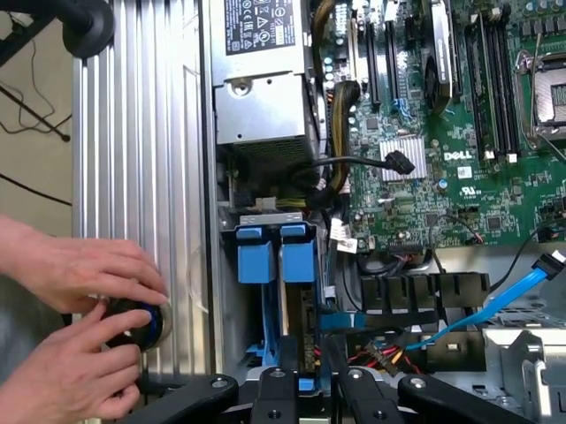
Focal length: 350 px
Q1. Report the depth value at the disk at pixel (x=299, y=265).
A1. 24.1 centimetres

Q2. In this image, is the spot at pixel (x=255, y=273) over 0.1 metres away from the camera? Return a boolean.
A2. true

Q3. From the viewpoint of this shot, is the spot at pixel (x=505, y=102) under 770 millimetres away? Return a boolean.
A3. true

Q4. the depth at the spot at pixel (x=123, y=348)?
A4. 35.0 centimetres

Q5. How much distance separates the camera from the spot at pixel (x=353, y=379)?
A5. 10.7 centimetres

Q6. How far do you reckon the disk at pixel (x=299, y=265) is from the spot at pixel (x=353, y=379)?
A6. 13.5 centimetres

